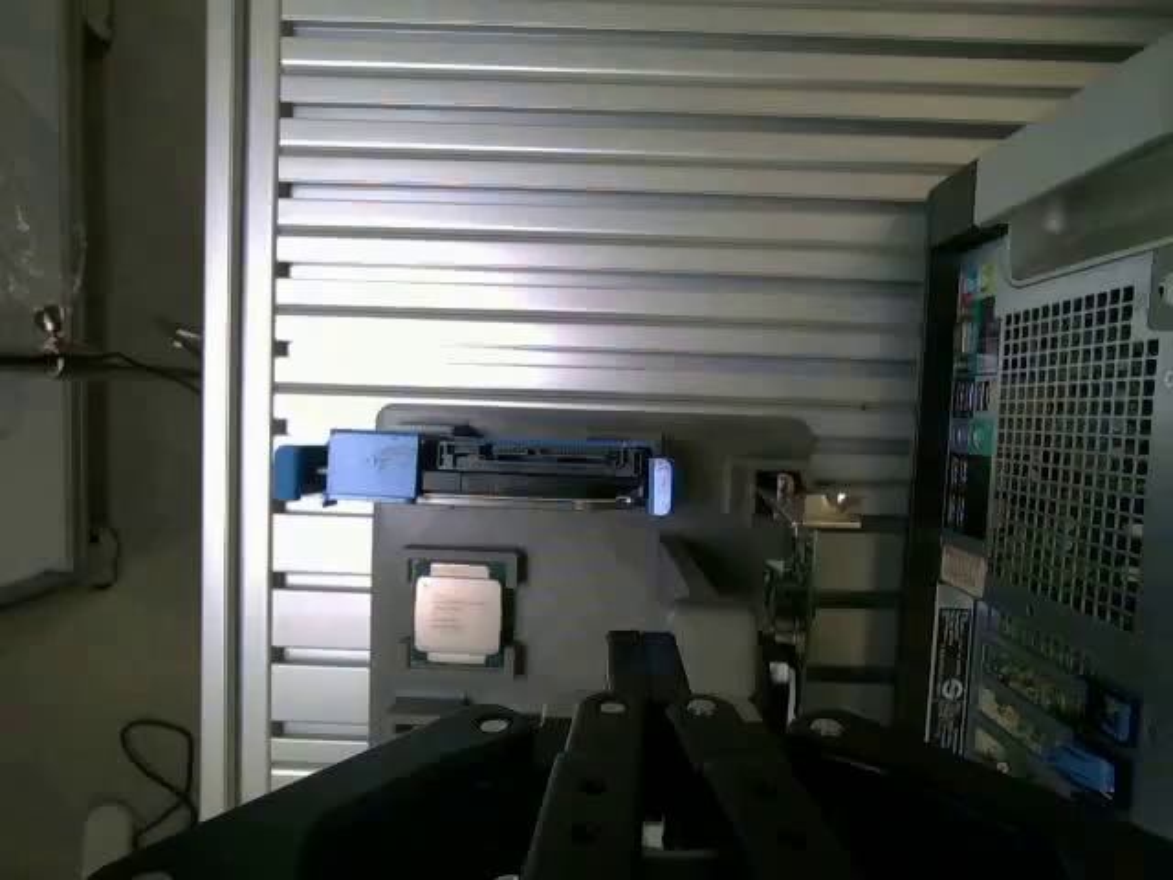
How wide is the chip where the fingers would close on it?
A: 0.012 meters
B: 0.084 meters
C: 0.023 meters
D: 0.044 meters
D

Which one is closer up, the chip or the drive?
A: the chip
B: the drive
B

